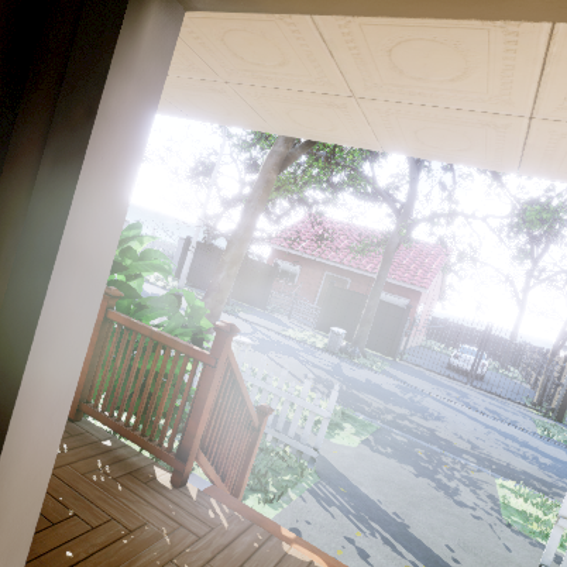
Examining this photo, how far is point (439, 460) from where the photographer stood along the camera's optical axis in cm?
878

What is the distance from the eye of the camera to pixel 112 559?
7.14 feet

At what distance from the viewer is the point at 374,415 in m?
10.7

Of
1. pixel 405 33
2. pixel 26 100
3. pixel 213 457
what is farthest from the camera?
pixel 213 457

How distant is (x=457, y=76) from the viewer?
2.32 m

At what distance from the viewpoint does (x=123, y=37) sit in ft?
2.86

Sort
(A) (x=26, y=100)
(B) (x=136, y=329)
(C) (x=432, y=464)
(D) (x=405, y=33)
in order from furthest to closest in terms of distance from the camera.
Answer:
1. (C) (x=432, y=464)
2. (B) (x=136, y=329)
3. (D) (x=405, y=33)
4. (A) (x=26, y=100)

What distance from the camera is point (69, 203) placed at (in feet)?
2.86

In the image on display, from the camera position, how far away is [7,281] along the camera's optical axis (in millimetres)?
942

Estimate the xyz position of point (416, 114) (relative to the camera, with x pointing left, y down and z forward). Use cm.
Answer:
(-82, -105, 291)

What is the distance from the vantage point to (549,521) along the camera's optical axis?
7154mm

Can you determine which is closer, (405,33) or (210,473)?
(405,33)

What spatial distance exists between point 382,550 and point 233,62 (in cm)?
471

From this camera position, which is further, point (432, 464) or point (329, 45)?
point (432, 464)

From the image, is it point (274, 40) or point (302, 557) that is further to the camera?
point (302, 557)

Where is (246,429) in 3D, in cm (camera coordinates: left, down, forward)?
(33, 125, 382)

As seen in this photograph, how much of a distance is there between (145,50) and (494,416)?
17.3 meters

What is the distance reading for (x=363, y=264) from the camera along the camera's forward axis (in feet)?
89.9

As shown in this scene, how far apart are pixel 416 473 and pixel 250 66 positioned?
6838 mm

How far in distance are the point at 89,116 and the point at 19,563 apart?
1.03m

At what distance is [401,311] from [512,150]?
18.6m

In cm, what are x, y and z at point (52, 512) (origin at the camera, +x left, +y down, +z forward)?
(126, 125, 235)

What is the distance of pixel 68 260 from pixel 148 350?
244 centimetres
